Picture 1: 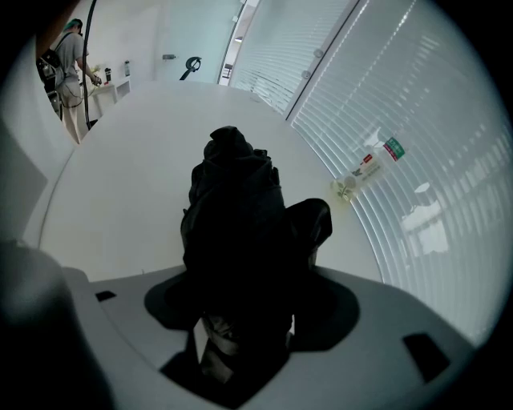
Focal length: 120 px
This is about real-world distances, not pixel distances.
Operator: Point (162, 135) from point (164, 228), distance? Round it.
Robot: Roughly 0.20m
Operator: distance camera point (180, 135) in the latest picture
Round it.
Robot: Roughly 0.21m
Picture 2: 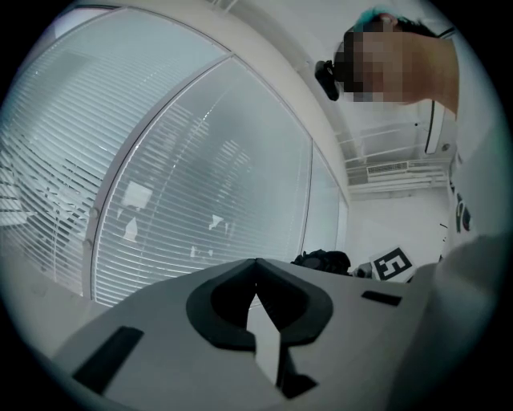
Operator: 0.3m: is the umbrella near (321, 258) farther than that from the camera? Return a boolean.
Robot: False
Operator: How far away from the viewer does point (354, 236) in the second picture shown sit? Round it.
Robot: Roughly 2.22m
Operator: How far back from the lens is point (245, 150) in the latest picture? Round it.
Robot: Roughly 0.57m
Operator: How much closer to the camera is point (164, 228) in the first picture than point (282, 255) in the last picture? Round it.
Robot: 0.58m
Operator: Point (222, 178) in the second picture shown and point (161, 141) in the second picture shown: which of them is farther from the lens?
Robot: Point (222, 178) in the second picture shown
